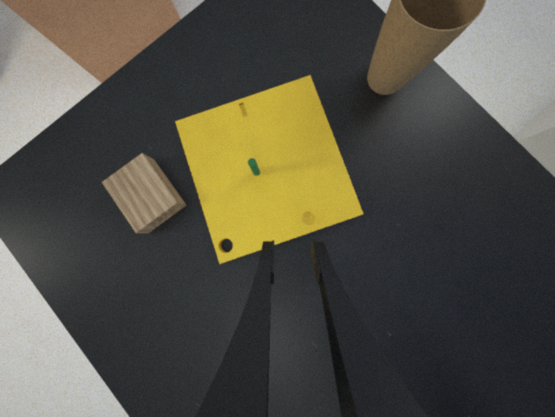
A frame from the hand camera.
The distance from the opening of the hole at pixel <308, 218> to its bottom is 4 mm.
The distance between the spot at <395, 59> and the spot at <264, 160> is 173 mm.
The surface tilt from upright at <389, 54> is 6 degrees.
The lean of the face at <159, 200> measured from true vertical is 90 degrees.
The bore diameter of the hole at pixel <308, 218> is 16 mm.
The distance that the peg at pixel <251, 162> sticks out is 44 mm.
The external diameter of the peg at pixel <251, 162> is 9 mm.
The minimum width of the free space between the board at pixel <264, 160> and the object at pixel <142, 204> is 21 mm.
